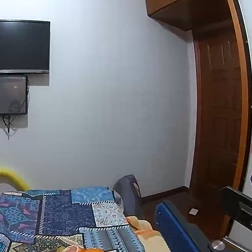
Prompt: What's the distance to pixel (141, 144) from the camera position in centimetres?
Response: roughly 201 centimeters

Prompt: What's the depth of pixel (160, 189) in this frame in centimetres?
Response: roughly 225 centimeters

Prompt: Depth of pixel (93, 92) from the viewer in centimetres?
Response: roughly 168 centimeters

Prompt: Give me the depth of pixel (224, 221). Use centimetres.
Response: roughly 129 centimeters

